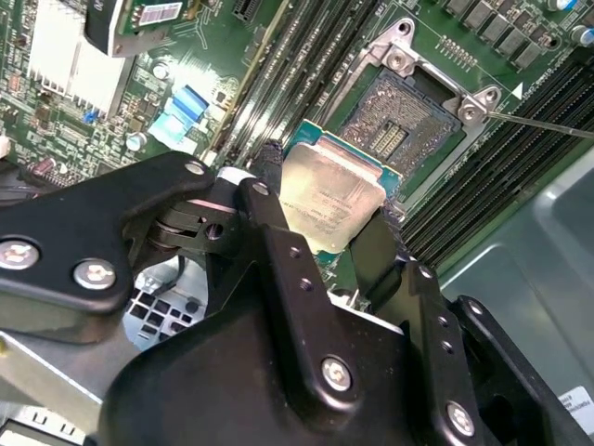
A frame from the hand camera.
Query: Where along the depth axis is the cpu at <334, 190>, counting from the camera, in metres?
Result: About 0.144 metres.
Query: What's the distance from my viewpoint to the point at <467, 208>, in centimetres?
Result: About 21.7 centimetres.
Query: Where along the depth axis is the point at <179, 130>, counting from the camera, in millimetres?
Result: About 205 millimetres.
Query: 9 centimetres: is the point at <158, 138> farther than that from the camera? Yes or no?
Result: Yes.
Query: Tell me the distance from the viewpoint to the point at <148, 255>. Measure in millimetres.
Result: About 98 millimetres.
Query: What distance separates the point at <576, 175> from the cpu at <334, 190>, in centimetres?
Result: About 14.7 centimetres.
